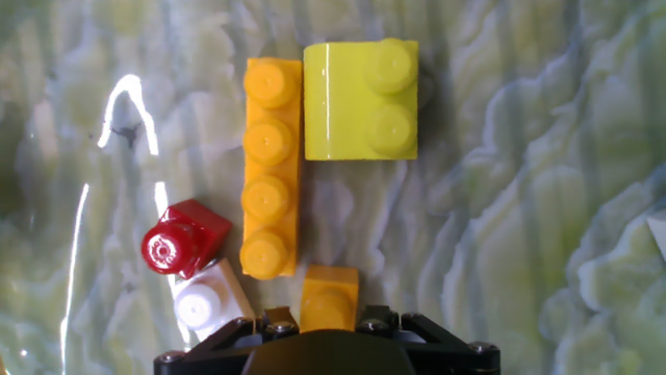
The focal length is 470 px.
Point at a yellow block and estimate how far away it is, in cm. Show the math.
Location: (361, 74)
Edge pixels: (361, 43), (361, 158)
Apparent span = 158 − 43 = 115 px
Physical span ≈ 6.0 cm
Distance from the camera = focal length × physical span ÷ apparent span = 470 × 6.0 ÷ 115 = 24.5 cm
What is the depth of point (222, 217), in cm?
29.1
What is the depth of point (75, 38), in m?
0.29
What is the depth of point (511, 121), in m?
0.28
